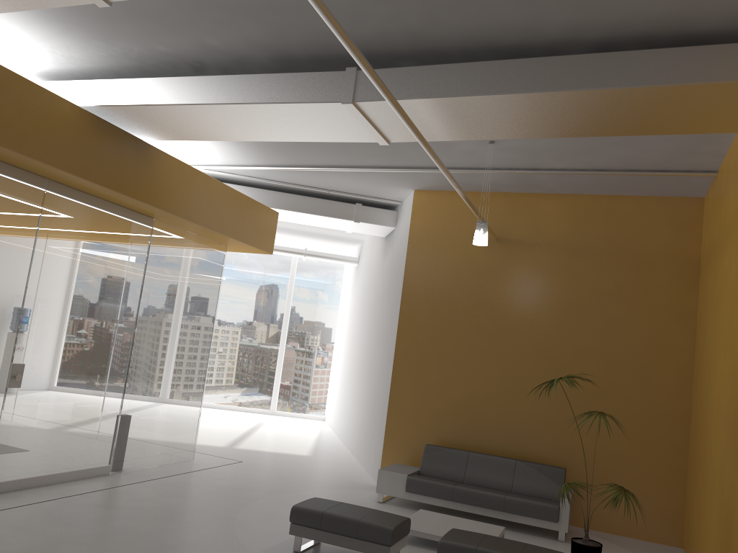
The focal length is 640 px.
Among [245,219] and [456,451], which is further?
[245,219]

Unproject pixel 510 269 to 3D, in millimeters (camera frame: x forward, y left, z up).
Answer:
(9221, -2043, 99)

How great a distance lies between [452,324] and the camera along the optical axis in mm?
9385

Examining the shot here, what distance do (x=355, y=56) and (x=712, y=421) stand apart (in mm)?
5141

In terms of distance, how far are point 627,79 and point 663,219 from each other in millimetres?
4411

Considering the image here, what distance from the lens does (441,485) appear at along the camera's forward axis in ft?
26.3

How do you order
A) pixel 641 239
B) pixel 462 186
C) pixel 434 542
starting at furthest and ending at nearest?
pixel 462 186 > pixel 641 239 > pixel 434 542

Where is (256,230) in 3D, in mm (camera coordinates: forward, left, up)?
(9825, 1723, 715)

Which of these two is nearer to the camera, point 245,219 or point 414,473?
point 414,473

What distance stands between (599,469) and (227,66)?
672 centimetres

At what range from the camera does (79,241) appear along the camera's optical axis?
7.26 metres

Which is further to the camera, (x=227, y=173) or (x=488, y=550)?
(x=227, y=173)

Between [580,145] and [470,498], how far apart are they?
4409mm

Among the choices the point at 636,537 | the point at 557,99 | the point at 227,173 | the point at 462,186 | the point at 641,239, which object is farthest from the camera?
the point at 227,173

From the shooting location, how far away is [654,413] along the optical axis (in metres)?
8.28

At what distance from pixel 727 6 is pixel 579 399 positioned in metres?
5.53

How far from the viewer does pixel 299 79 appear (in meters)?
5.78

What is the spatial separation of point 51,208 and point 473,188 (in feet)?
18.4

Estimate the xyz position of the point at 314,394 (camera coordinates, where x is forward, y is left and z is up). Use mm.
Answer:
(17334, 1476, -3196)

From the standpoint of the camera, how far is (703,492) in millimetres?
6698

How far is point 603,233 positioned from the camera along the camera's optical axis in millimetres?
8857

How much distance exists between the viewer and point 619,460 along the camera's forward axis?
8.33 m

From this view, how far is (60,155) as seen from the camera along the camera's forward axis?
6.31 meters
